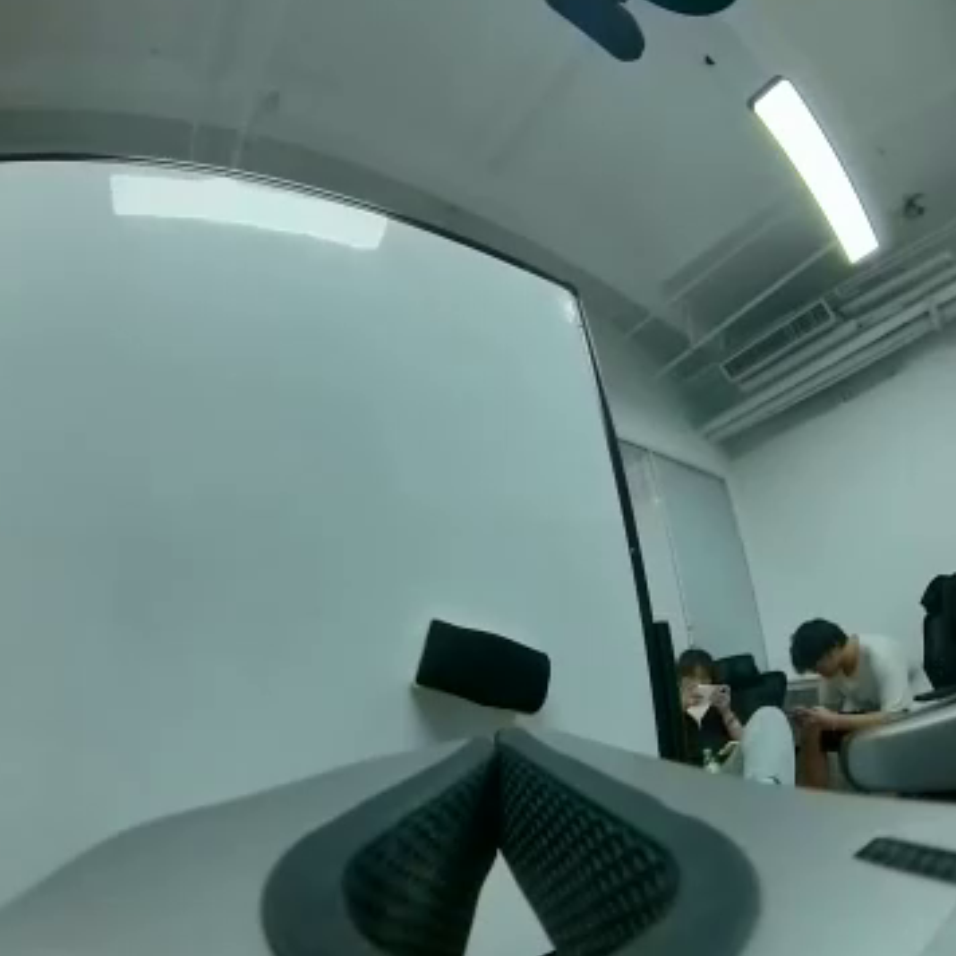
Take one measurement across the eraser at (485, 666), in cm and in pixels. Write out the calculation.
Physical size: about 5.6 cm
Edge pixels: (477, 701), (494, 631)
Apparent size = sqrt((494 - 477)^2 + (701 - 631)^2) = 72 px
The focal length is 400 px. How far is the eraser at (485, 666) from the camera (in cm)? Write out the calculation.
Depth = focal length * physical size / apparent size = 400 * 5.6 / 72 = 31.1 cm
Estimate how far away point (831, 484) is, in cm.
254.3
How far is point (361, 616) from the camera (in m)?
0.301
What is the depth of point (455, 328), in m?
0.456
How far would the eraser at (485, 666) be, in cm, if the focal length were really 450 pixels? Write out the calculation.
Depth = focal length * physical size / apparent size = 450 * 5.6 / 72 = 35.0 cm
